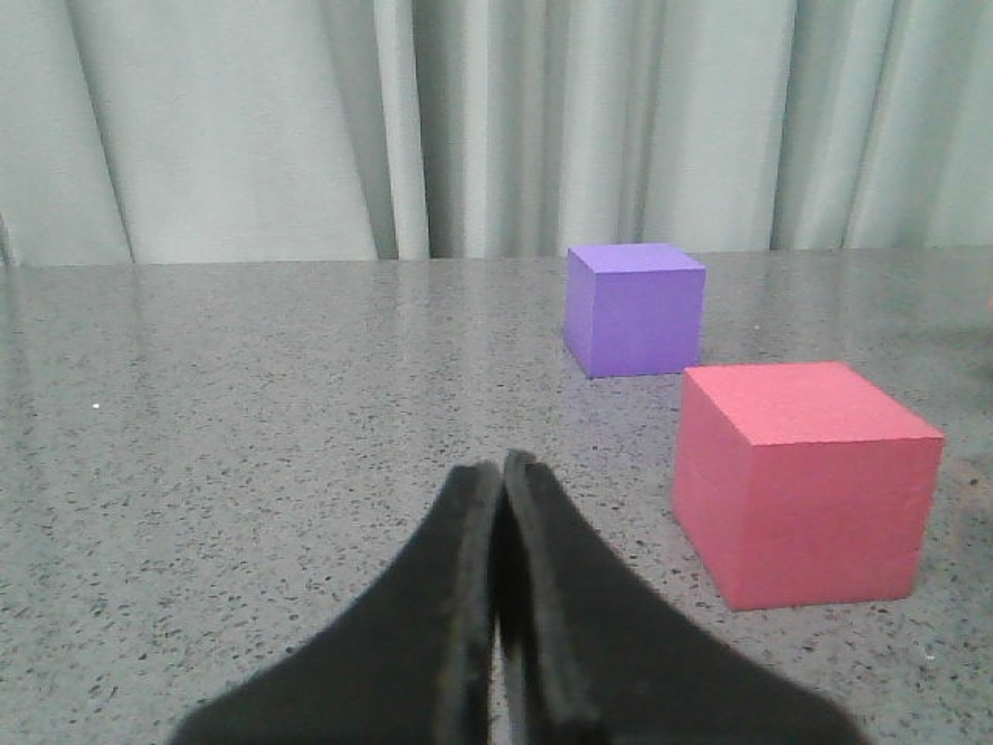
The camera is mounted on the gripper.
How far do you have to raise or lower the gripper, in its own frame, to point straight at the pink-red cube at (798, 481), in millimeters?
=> down by 49 millimeters
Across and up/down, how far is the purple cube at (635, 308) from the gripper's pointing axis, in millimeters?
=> right by 78 millimeters / down by 54 millimeters
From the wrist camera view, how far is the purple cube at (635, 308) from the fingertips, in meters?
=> 0.303 meters
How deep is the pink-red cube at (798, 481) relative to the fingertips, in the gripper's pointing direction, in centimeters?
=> 10.4 centimeters
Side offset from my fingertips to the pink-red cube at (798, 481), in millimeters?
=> right by 92 millimeters
